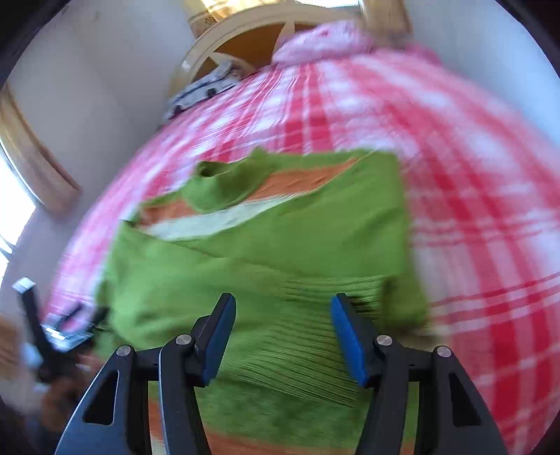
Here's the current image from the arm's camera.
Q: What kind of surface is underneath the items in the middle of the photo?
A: They are on what looks like a bed with a pink, red and white plaid cover.
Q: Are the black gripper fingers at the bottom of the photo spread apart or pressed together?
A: The gripper fingers are spread apart.
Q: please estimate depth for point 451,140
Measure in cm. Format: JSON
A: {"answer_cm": 18.5}
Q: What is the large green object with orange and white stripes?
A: It is a piece of clothing that looks like a sweater or long-sleeved top.
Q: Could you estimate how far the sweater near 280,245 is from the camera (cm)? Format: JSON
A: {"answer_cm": 16.8}
